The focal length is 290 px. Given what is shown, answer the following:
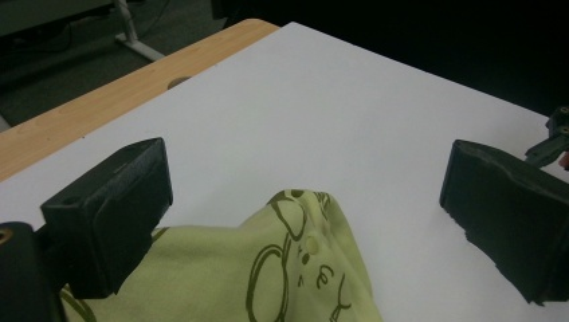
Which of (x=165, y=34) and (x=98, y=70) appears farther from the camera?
(x=165, y=34)

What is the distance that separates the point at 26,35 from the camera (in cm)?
162.5

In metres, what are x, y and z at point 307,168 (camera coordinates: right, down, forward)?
(0.025, 0.008, 0.312)

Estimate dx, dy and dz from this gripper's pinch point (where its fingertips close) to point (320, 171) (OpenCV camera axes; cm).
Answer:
(2.8, 0.8, 19.8)

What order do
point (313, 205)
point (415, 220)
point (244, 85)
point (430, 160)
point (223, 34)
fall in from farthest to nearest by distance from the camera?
1. point (223, 34)
2. point (244, 85)
3. point (430, 160)
4. point (415, 220)
5. point (313, 205)

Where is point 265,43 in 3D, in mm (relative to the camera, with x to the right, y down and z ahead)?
(-32, -195, 481)

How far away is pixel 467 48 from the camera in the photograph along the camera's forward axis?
72.9cm

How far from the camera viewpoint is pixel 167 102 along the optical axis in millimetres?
365

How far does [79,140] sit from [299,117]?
248 mm

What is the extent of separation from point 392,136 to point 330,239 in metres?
0.22

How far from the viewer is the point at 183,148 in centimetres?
31.8

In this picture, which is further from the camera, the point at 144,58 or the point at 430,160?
the point at 144,58

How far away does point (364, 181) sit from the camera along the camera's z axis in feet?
0.99

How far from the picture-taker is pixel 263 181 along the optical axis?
295 millimetres

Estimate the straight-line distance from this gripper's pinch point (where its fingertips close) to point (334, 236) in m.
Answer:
0.09

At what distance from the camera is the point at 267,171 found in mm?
305

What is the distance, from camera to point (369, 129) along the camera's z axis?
0.36 m

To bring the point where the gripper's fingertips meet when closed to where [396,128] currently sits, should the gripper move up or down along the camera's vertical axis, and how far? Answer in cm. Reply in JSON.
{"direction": "up", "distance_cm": 4.3}

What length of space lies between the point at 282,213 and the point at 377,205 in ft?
0.54

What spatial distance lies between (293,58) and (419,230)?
31.2cm

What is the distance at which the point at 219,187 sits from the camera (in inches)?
11.32

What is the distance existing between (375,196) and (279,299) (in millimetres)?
188

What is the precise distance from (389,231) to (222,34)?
451mm

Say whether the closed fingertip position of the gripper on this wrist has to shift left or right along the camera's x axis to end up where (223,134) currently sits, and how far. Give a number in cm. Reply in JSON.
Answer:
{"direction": "left", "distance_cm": 8.0}

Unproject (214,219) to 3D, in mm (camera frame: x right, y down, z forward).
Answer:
(-64, 53, 264)

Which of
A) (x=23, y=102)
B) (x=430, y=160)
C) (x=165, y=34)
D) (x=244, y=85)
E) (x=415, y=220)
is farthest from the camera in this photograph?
(x=165, y=34)

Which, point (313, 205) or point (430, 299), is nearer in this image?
point (313, 205)
